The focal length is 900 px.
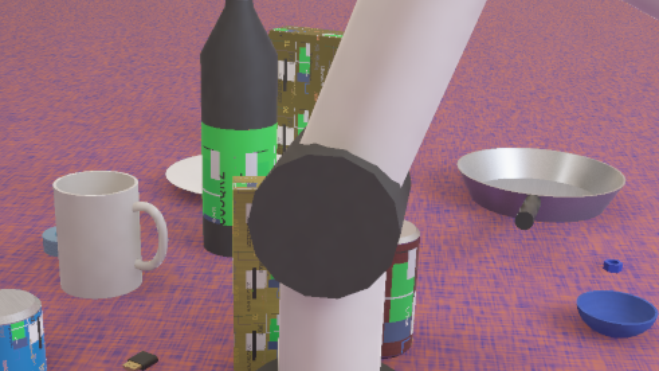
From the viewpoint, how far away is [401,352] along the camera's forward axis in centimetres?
84.1

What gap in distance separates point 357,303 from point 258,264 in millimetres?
144

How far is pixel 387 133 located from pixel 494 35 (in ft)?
7.67

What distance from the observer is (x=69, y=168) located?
136.8 centimetres

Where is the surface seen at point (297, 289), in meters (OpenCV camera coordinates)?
(-0.023, 0.073, 0.631)

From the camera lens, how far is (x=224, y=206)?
104.3 centimetres

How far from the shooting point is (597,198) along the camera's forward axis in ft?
3.93

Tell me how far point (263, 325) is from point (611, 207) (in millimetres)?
685

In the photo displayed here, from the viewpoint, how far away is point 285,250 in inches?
24.55

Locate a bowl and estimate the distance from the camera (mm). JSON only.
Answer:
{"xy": [618, 312], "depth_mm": 934}

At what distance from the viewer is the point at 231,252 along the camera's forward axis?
1059 millimetres

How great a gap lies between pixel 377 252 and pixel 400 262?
19.8cm

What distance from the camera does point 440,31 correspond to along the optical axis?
58.4 centimetres

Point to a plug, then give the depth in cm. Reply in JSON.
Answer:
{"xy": [140, 362], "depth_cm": 80.4}

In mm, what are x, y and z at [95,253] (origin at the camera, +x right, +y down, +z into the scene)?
(-240, 70, 927)

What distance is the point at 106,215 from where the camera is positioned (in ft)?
3.01
